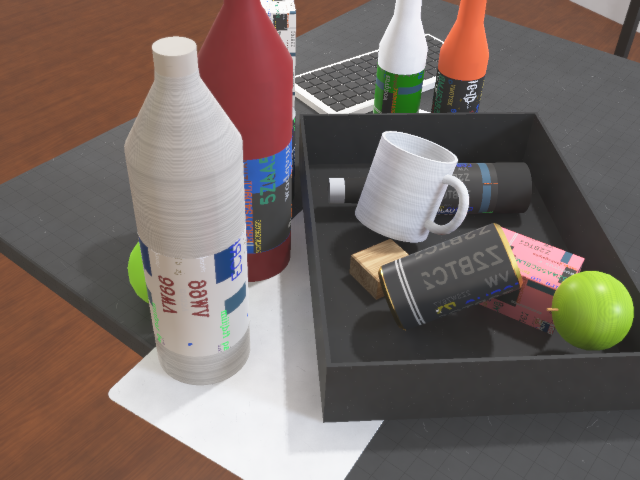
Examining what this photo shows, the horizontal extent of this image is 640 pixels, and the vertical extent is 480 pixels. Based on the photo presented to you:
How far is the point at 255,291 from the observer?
764 mm

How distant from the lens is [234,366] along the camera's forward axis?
2.203 ft

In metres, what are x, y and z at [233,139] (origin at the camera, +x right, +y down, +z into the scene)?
(-0.064, -0.074, 0.541)

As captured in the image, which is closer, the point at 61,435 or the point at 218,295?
the point at 218,295

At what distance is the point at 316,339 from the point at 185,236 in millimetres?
202

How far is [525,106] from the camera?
42.71 inches

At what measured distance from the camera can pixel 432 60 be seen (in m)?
1.15

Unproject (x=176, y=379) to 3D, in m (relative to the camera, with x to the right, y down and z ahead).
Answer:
(-0.132, 0.128, 0.670)

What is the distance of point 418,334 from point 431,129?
1.017ft

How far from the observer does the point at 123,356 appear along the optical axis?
1.88 meters

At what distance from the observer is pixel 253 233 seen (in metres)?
0.73

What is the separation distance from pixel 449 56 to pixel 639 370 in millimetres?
438

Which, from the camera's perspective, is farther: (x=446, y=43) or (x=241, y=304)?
(x=446, y=43)

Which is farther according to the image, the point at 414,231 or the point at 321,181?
the point at 321,181

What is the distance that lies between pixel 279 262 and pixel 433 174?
186 millimetres

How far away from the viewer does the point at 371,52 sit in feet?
3.85

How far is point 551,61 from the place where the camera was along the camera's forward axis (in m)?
1.20
